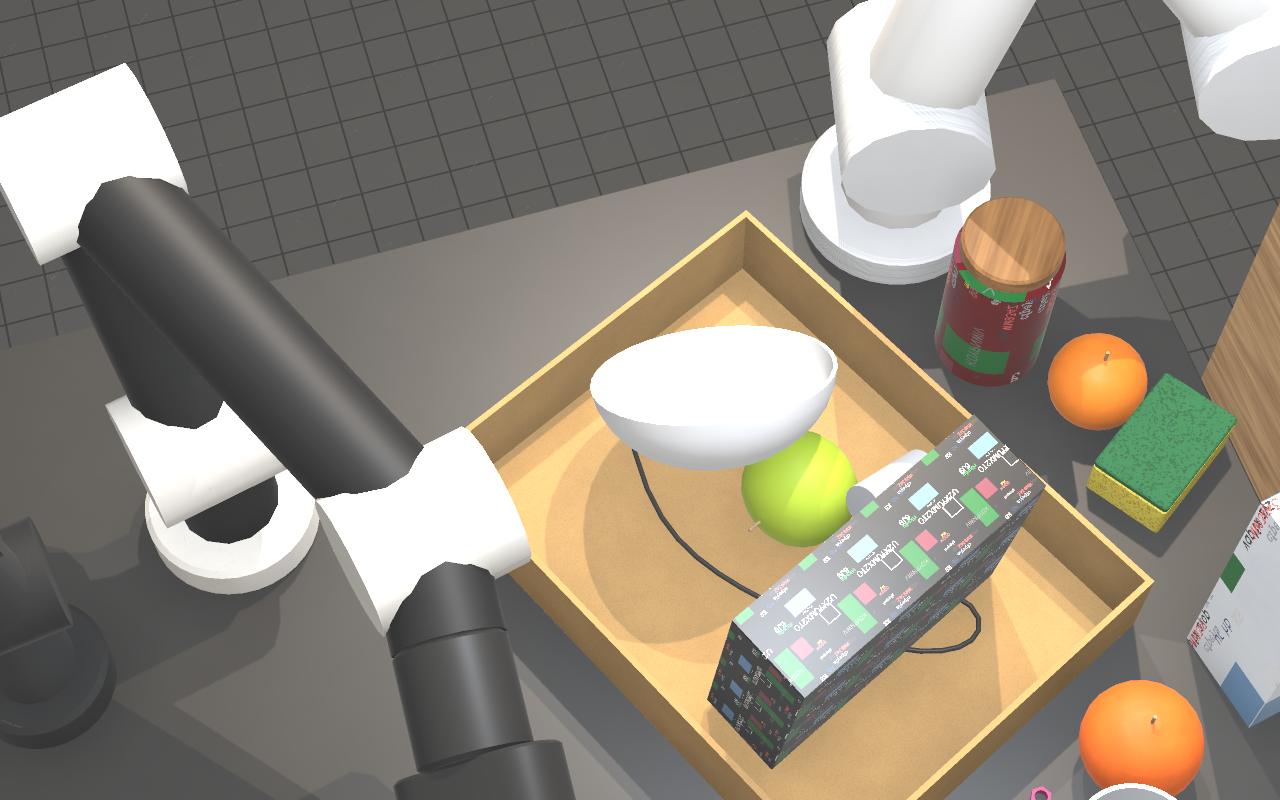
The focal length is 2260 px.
Q1. What's the camera's distance to the jar located at x=1000, y=291?
A1. 1.56 metres

Q2. Given 7 metres, is point x=422, y=98 nearer the camera than that?
A2. Yep

Q3. camera to the box located at x=871, y=590 longer than camera to the bowl located at x=715, y=392?
A3. Nope

Q4. Range to point x=1121, y=253?
A4. 1.73 metres

Q5. Quick one: depth of the sponge located at x=1161, y=452?
A5. 1.60 metres

Q6. What depth does the camera see point x=541, y=590 at?
A6. 1.56 metres

Q7. Say the depth of point x=1125, y=197.
A7. 2.78 metres

